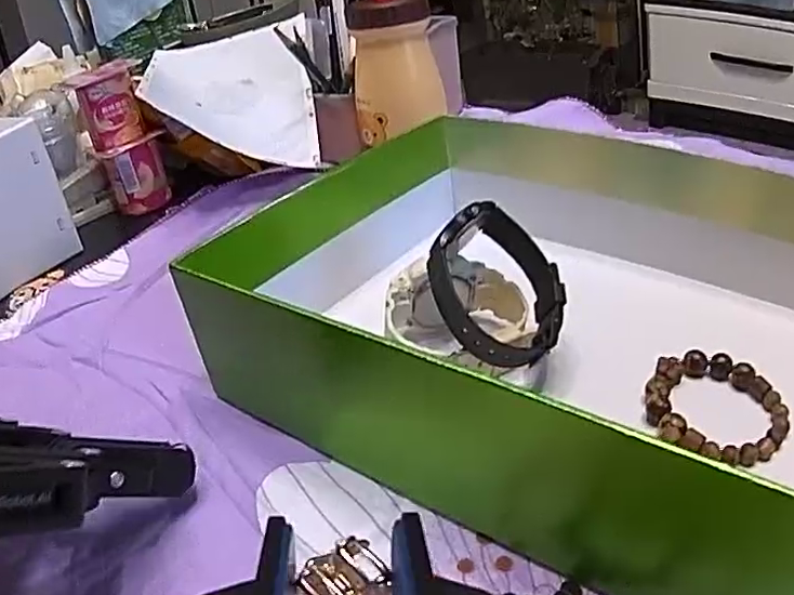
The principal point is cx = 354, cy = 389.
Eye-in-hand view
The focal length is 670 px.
Locate the black watch in 3D relative to the camera. Output x, y, z in cm, where the axes are x right, y down, z forward.
Answer: (5.9, -6.4, 27.6)
